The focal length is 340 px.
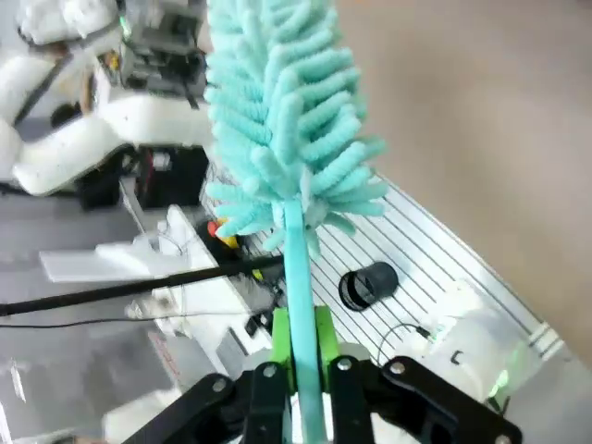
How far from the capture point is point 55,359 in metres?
2.00

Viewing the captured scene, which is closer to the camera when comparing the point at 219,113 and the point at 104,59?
the point at 219,113

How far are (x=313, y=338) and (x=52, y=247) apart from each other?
3.95m

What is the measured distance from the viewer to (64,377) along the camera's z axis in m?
1.94

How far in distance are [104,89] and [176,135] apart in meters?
1.65

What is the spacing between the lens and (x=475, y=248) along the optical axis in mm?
404

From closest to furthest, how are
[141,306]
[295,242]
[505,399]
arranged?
[295,242], [505,399], [141,306]

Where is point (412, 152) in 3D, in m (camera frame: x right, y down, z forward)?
(0.170, -0.110, 0.456)

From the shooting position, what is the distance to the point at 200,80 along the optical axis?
6.877 feet

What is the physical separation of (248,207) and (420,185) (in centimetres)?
36.3

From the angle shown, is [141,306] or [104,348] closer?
[141,306]

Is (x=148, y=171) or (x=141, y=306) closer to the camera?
(x=141, y=306)

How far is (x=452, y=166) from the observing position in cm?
41.6

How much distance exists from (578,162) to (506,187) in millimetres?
107

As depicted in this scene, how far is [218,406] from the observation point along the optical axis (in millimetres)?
90

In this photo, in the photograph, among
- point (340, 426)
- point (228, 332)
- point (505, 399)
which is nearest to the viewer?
point (340, 426)

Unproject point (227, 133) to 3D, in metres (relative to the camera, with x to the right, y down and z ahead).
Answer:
(-0.031, -0.042, 0.142)

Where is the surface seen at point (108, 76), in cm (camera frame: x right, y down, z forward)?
(-123.9, -100.4, 179.9)

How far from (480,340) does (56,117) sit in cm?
270.5

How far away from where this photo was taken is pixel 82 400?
189.8 centimetres

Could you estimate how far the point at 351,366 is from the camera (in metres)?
0.10

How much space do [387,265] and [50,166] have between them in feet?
2.39

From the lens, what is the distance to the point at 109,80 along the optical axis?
70.57 inches
